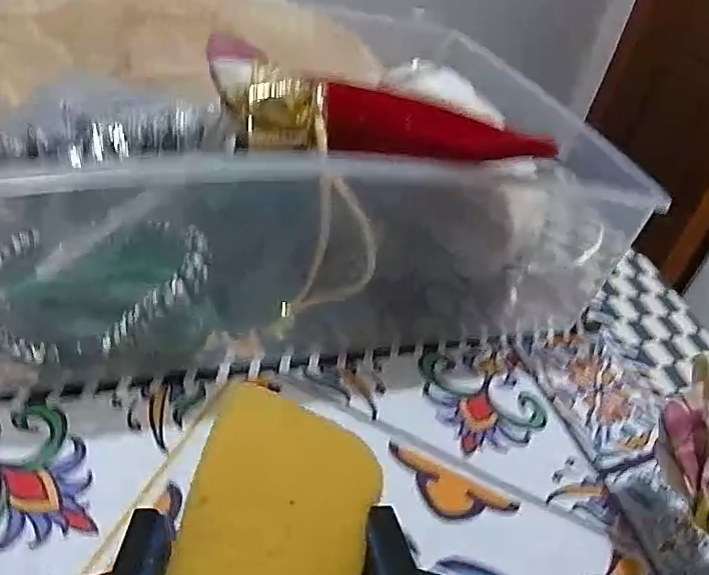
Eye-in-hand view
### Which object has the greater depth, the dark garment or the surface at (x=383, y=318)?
I can't answer that: there isn't a dark garment in the photo.

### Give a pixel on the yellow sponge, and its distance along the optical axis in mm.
(x=265, y=558), 98mm

